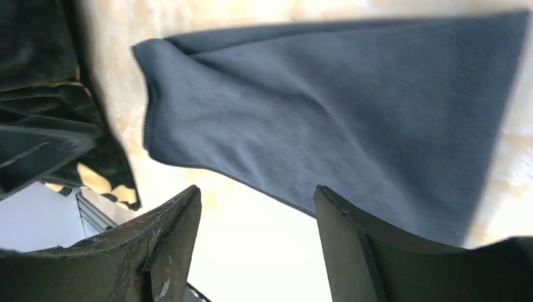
How far must the end effector move forward until its tips are level with the slate towel at column 354, row 107 (mm)? about 70 mm
Is the slate towel at column 354, row 107 leftward or rightward of the gripper? right
